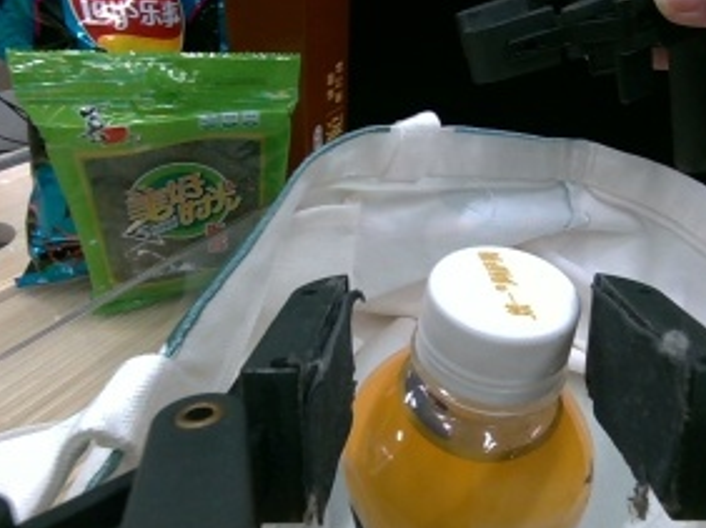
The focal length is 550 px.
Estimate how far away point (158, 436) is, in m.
0.062
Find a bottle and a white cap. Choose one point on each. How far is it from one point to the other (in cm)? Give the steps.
Bottle: at (469, 446), depth ≈ 10.8 cm
White cap: at (499, 316), depth ≈ 9.8 cm
Offset across the image ≈ 2.7 cm
Depth offset = 10.8 − 9.8 = 1.0 cm
Distance = √(offset across the image² + depth offset²) = √(2.7² + 1.0²) = 2.9 cm
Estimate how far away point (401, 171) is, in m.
0.253
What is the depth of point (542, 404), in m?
0.106
